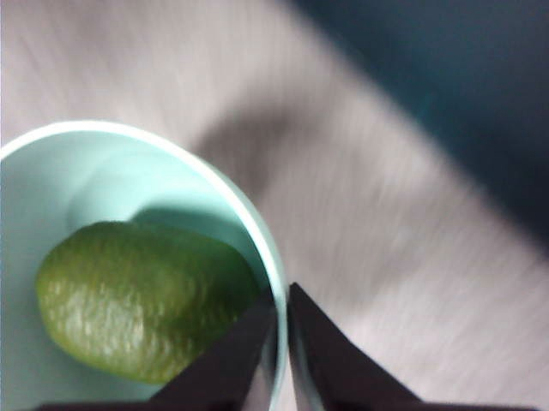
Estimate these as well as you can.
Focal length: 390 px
> What's the depth to the dark green avocado seen at column 137, row 312, in centimetres?
11.4
> depth from camera for point column 433, row 249
Answer in centimetres.
18.2
> Can you measure point column 208, row 330 to the dark green avocado seen at column 137, row 312, in centimetres?
2.2
> Of point column 208, row 330 and point column 348, row 99, which is a longer way from the camera?
point column 348, row 99
> I need to know: is point column 131, row 282 over 30 centimeters from the camera?
nope
> Q: distance between point column 433, row 249 and point column 348, row 99, in centimetres?
8.1
> From the camera, how far is point column 76, row 98, in centimetres?
20.6
